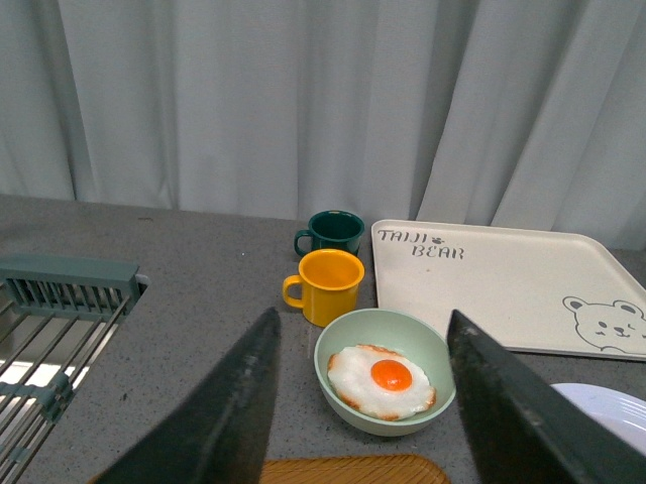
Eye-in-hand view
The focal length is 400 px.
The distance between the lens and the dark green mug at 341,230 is 583 mm.
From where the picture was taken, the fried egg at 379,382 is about 386 mm away.
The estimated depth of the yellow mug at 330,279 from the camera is 504 mm.
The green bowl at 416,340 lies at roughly 418 mm from the camera.
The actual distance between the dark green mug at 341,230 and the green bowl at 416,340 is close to 216 mm.
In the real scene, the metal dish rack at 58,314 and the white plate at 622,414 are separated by 684 mm, point to point.
